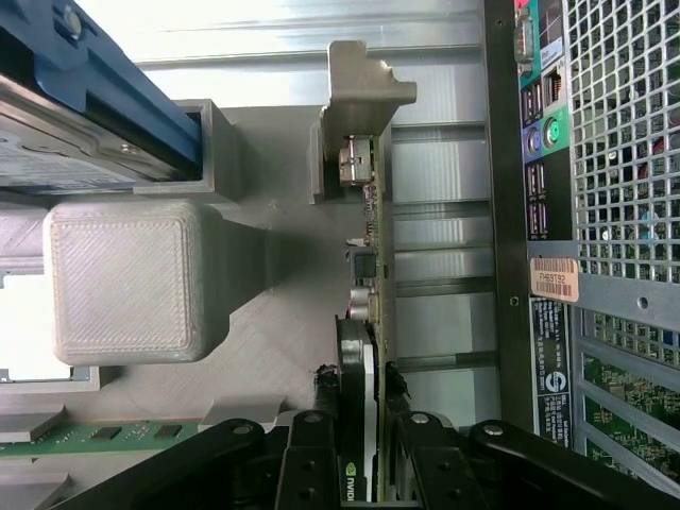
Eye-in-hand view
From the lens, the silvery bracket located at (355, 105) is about 9.6 centimetres away.
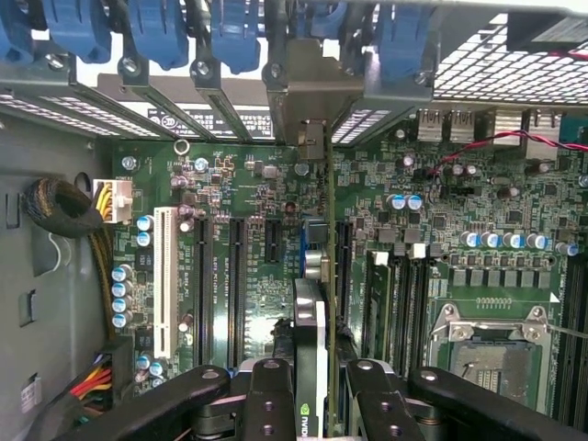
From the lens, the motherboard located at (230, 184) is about 21.1 centimetres away.
